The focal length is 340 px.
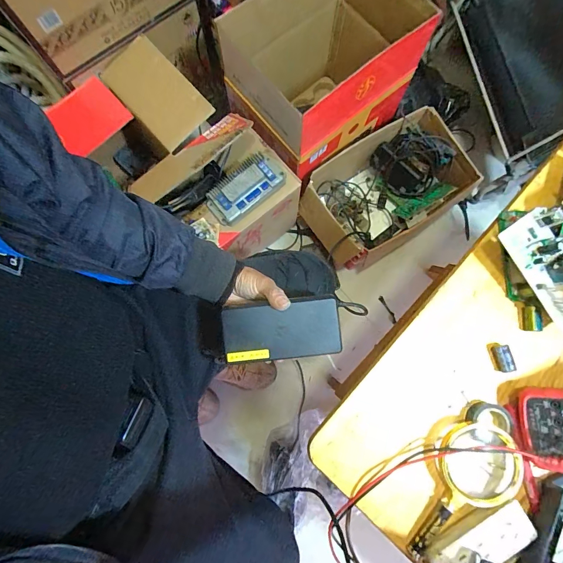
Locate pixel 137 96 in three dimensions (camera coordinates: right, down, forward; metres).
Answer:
(-0.331, -0.426, 0.778)

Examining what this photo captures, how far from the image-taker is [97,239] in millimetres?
396

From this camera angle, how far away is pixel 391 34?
0.830m

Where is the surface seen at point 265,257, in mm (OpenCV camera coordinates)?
(-28, -41, 581)

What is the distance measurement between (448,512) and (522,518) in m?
0.076

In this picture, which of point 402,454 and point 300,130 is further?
point 300,130

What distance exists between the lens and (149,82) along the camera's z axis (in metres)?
0.775

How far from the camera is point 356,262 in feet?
3.037

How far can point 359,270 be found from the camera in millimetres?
1013

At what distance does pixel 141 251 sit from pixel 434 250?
3.101 ft

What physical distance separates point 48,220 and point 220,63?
856mm

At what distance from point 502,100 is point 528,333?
65.4 centimetres

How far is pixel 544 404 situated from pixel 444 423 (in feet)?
0.355

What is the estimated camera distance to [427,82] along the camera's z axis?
1.081 m

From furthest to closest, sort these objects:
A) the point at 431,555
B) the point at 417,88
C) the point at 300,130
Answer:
the point at 417,88, the point at 300,130, the point at 431,555

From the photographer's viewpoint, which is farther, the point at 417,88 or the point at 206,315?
the point at 417,88

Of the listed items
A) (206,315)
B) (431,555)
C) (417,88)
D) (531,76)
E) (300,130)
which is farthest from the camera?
(417,88)

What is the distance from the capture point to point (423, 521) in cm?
39.2

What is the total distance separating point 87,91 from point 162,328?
2.113 ft

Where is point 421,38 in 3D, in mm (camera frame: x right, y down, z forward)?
(301, -523, 727)

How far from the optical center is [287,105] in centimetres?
66.1

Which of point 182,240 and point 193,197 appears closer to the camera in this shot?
point 182,240

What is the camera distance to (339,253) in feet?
2.914
